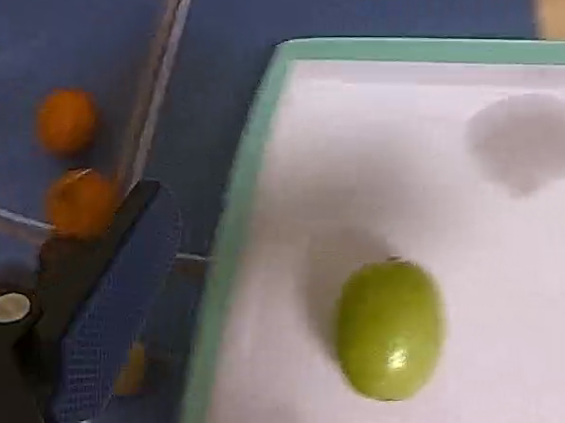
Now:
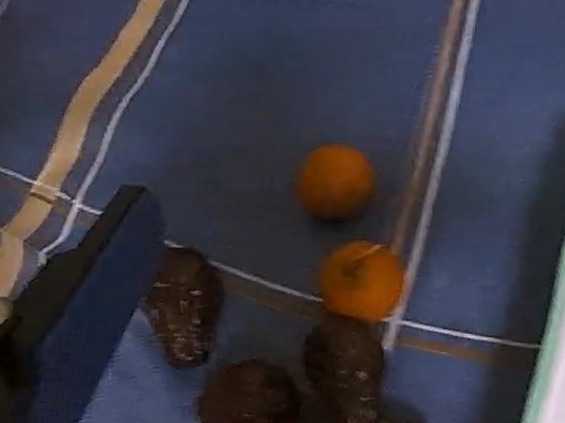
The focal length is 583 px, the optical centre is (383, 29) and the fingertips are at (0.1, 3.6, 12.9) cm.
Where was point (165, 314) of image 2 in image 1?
out of view
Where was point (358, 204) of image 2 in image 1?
[84, 138]
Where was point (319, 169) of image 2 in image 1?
[52, 110]
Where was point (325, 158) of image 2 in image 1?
[56, 100]
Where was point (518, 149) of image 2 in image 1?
[229, 82]
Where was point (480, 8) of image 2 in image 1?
out of view
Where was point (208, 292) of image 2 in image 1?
out of view
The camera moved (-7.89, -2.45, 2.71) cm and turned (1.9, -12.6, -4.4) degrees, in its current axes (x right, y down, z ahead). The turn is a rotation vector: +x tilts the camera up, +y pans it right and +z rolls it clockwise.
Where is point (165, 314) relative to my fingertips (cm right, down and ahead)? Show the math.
Match in image 1: out of view, so can't triangulate
Depth: about 21.5 cm
Right of the camera: about -9.3 cm
Down from the camera: about 12.2 cm
Offset = (right, down, depth) - fingertips = (-9.3, 12.2, 21.5) - (0.1, 3.6, 12.9) = (-9.4, 8.6, 8.6) cm
Between the fingers? no
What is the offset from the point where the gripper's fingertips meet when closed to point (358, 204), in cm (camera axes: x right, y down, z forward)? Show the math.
Match in image 1: (84, 138)
Lens distortion: too large to triangulate
Depth: about 24.8 cm
Right of the camera: about -1.1 cm
Down from the camera: about 7.7 cm
Offset = (right, down, depth) - fingertips = (-1.1, 7.7, 24.8) - (0.1, 3.6, 12.9) = (-1.2, 4.1, 11.9) cm
Between the fingers? no
